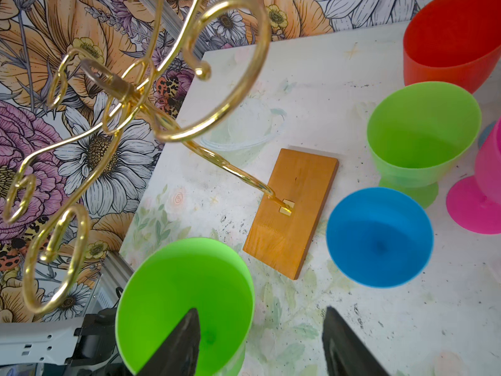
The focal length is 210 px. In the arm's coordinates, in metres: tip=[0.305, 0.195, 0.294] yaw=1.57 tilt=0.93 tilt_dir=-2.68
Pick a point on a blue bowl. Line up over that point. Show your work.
Blue bowl: at (374, 221)
Going straight down, the gripper lands at: (352, 288)
Error right in the picture ≈ 0.048 m
Error up in the picture ≈ 0.074 m
Picture right, in the arm's axes = (cos(yaw), sin(yaw)) = (cos(1.57), sin(1.57)) = (0.001, 1.000)
Picture up, in the arm's axes = (-sin(yaw), cos(yaw)) = (-1.000, 0.001)
Move = error right * picture right + error up * picture up = 0.048 * (0.001, 1.000) + 0.074 * (-1.000, 0.001) = (-0.074, 0.048) m
New position = tip + move = (0.305, 0.195) + (-0.074, 0.048) = (0.231, 0.243) m
Distance to move = sqrt((-0.074)^2 + 0.048^2) = 0.088 m
Lined up already (within 0.02 m)? 0.088 >= 0.02, so no
